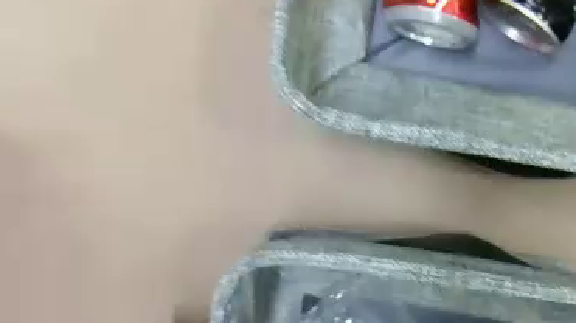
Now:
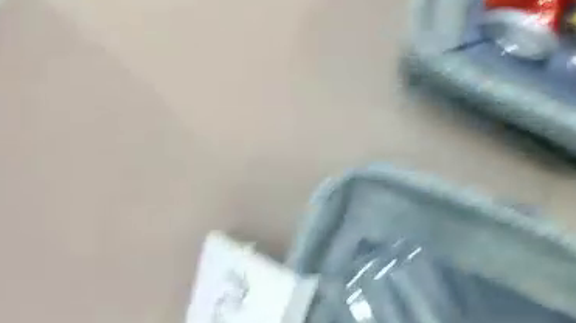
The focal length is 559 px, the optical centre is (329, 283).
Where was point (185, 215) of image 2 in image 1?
[127, 301]
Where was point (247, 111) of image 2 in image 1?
[159, 181]
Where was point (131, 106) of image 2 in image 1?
[48, 200]
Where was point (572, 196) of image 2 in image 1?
[529, 198]
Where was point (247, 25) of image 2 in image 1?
[138, 87]
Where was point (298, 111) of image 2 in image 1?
[210, 169]
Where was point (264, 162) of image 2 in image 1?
[189, 232]
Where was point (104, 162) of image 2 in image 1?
[39, 262]
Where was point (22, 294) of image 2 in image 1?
out of view
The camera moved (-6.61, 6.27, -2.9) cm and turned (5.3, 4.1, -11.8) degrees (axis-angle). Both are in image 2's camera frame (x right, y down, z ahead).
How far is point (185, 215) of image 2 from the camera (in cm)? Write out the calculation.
In image 1: (127, 301)
Lens distortion: too large to triangulate
Depth ≈ 38.5 cm
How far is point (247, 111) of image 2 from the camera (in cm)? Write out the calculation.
In image 1: (159, 181)
Lens distortion: too large to triangulate
Depth ≈ 37.9 cm
